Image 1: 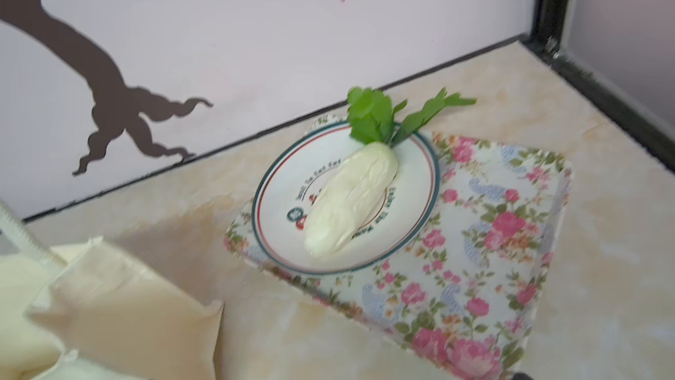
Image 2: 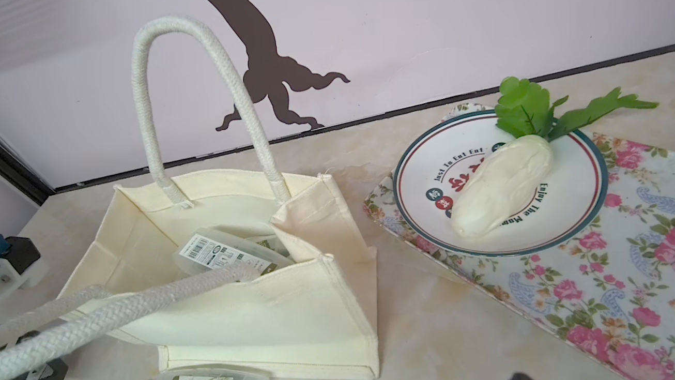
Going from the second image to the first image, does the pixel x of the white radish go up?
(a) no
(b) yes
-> a
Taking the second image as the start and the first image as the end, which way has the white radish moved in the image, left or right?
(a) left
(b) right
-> a
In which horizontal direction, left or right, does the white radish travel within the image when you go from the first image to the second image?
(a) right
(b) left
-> a
